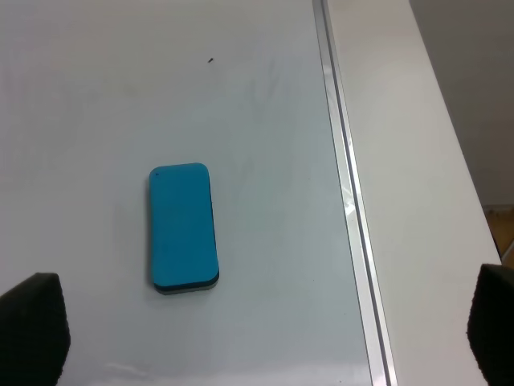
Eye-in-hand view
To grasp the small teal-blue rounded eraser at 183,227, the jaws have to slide left.
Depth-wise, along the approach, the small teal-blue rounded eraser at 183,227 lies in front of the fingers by 24.2cm.
